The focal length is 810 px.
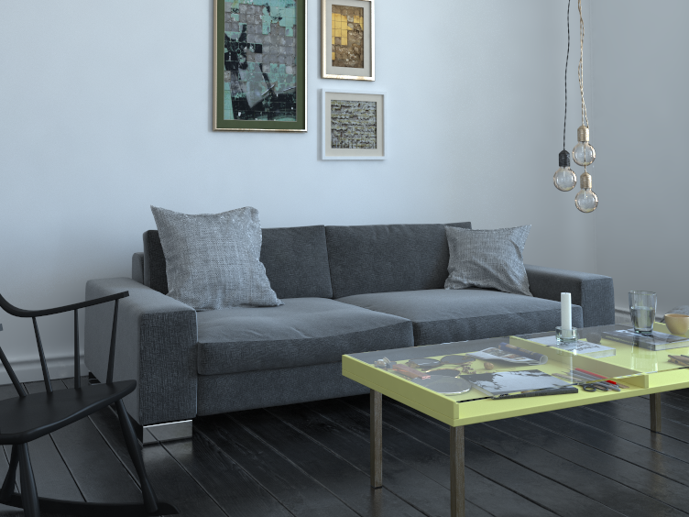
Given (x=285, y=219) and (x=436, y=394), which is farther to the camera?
(x=285, y=219)

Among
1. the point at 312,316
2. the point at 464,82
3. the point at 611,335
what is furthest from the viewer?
the point at 611,335

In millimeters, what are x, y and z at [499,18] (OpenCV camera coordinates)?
(1007, -1536, 5089)

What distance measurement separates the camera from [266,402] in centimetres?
326

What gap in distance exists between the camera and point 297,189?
4507 mm

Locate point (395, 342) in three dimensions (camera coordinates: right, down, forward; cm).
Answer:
(21, 34, 348)

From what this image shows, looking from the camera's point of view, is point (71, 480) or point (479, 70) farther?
point (479, 70)

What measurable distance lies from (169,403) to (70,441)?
1.31 feet

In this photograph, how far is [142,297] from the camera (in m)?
3.29

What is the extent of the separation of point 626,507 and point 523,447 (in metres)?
0.53

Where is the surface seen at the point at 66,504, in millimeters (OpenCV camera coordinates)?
(-808, 705, 2445)

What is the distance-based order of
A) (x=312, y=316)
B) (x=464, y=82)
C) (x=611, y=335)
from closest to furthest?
(x=312, y=316) → (x=464, y=82) → (x=611, y=335)

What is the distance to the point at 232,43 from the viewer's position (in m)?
4.23

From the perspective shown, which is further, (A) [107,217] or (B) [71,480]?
(A) [107,217]

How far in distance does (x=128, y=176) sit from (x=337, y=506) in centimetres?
216

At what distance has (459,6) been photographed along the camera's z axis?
493 centimetres

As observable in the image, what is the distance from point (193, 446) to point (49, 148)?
1.69 m

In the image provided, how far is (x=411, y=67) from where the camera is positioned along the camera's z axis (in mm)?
4800

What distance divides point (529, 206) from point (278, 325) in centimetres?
253

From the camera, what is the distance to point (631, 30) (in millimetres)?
5170

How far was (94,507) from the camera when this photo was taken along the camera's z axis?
243 centimetres

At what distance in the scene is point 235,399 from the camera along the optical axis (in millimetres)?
3194

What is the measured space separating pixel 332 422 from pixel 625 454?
1085 mm
